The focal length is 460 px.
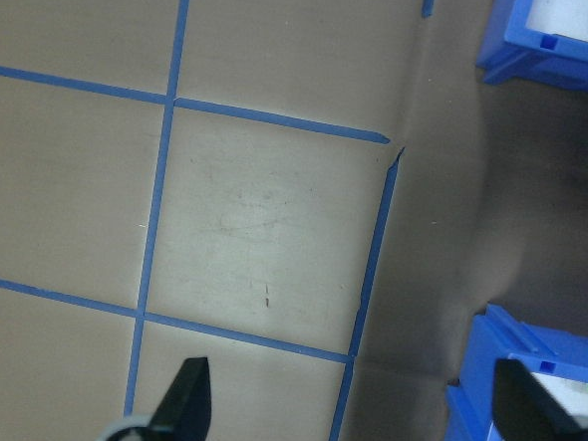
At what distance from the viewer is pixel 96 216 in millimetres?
511

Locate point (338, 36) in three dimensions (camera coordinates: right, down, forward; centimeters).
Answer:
(4.4, -18.2, 45.5)

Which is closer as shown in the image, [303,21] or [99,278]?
[303,21]

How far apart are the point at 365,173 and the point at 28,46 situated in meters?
0.382

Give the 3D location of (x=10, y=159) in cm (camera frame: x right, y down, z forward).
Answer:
(-31.3, -6.7, 51.6)

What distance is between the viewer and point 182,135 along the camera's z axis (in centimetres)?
48.7

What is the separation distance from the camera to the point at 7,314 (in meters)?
0.540

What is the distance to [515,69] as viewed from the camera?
38.6 cm

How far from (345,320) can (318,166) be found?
0.165m

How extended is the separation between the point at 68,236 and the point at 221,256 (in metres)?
0.175

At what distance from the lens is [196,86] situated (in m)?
0.479

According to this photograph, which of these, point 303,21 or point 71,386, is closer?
point 303,21

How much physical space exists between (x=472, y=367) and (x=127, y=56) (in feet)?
1.552

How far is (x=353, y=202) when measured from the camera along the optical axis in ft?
1.550

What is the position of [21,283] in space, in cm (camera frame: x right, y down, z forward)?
(-31.1, 7.2, 53.3)

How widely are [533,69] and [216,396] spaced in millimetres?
454

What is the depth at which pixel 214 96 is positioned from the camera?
478mm

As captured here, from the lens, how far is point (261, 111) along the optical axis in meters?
0.473

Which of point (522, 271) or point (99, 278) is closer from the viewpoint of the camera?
point (522, 271)

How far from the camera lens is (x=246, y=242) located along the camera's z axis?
0.493m

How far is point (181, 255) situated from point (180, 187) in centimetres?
7.4
